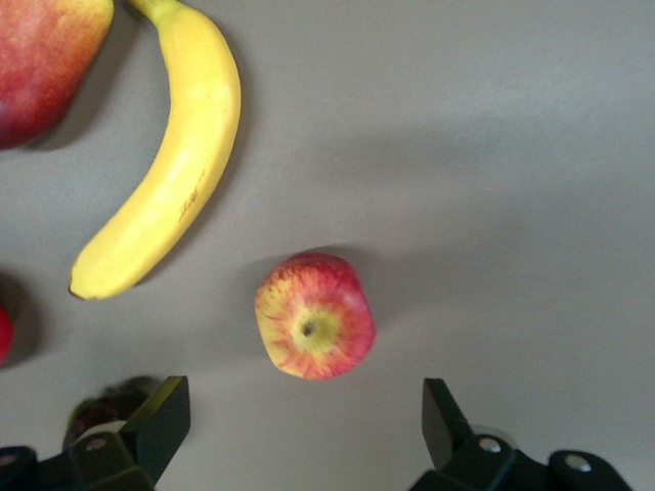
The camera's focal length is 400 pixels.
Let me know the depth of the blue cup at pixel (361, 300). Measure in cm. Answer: Blue cup not visible
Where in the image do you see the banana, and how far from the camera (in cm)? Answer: (169, 173), 21.7 centimetres
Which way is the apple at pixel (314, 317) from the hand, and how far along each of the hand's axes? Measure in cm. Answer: 0.2 centimetres to the right / 2.1 centimetres up / 5.3 centimetres forward
